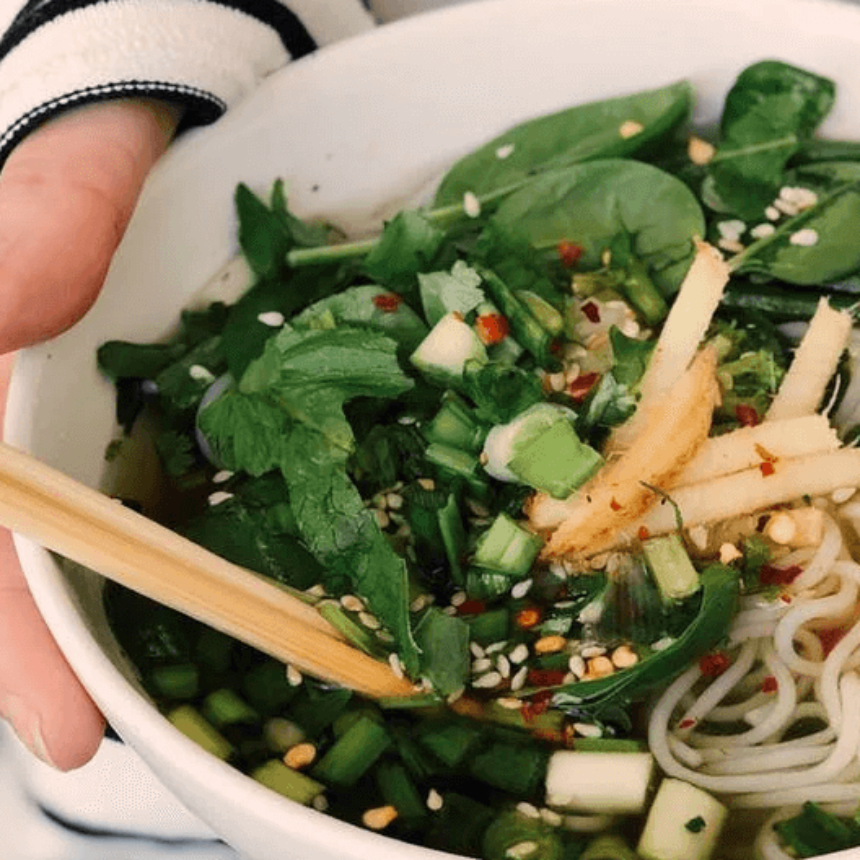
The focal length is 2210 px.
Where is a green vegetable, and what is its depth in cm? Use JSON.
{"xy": [566, 140], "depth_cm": 38.2}
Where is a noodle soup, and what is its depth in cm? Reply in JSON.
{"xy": [670, 492], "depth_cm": 32.8}
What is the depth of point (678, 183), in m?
0.37
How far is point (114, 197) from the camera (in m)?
0.33
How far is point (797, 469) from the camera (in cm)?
33.4
